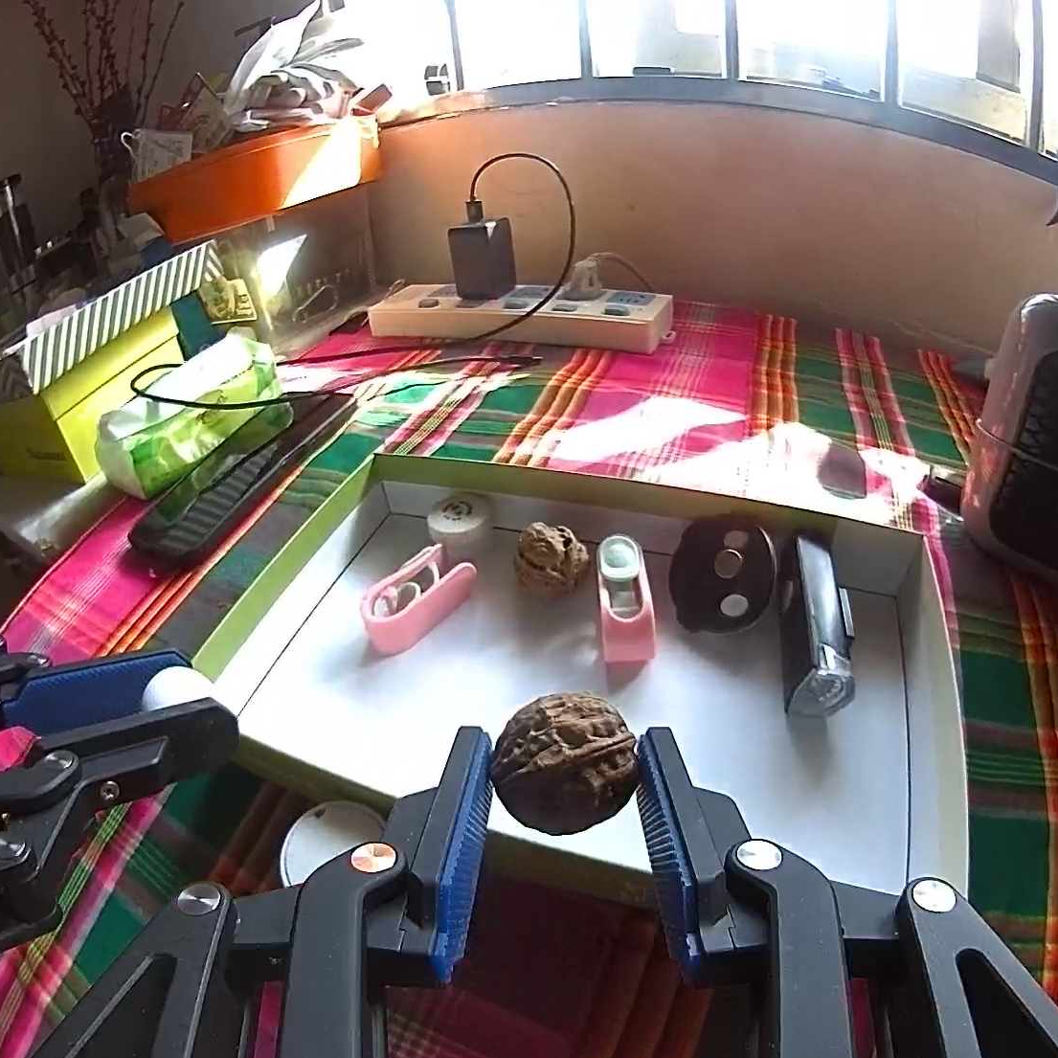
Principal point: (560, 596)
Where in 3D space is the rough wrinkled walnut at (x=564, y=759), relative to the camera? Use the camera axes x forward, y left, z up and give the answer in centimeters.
(10.8, -0.1, -3.1)
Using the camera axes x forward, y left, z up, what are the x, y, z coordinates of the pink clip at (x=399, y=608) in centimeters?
(22.0, 6.1, -0.5)
